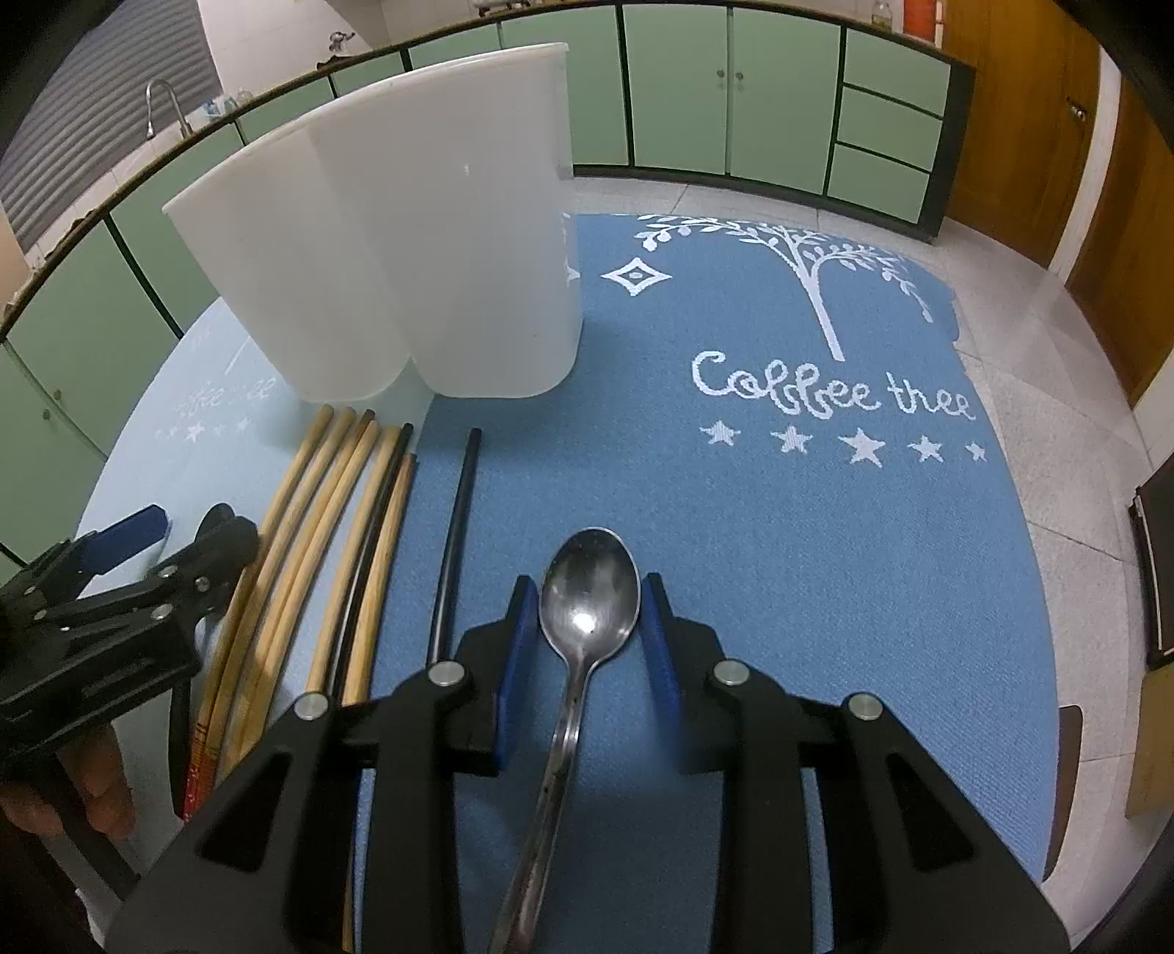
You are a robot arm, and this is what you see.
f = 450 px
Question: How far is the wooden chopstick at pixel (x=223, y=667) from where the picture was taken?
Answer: 0.117 m

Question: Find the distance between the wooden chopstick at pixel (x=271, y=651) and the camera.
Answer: 0.118 m

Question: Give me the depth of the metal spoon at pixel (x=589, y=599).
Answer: 0.121 m

